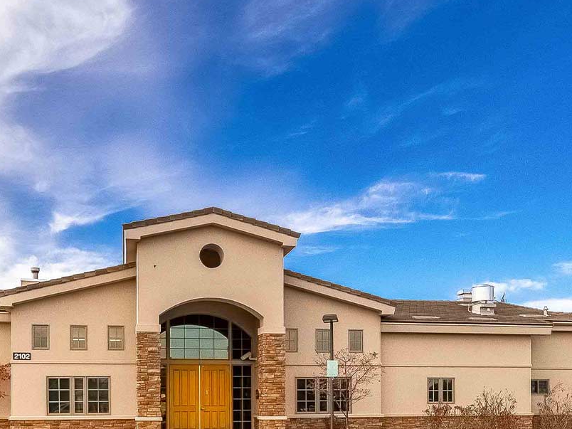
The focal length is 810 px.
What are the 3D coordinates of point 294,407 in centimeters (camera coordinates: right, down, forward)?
(22, 581, 2457)

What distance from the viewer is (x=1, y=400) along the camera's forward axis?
77.3 ft

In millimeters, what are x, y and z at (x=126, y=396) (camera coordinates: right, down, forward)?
(-4710, 5389, 23615)

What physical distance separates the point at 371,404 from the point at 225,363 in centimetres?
462

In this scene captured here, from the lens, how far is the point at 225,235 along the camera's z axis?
23911mm

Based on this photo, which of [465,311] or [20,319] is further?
[465,311]

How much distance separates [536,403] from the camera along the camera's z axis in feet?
92.1

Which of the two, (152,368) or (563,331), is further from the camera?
(563,331)

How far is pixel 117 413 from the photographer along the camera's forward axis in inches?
924

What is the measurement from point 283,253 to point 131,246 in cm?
454

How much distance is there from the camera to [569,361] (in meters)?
28.9

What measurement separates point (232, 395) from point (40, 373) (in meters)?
5.81

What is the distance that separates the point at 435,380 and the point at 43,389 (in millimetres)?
12200

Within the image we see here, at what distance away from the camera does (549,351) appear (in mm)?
28775

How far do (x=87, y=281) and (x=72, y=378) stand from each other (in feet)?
9.49

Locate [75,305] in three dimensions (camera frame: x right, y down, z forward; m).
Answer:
(-6.25, 2.72, 23.68)

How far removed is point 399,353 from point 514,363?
12.7ft

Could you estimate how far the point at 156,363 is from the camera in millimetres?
22870

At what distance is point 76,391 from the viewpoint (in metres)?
23.3

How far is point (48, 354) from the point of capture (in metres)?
23.2
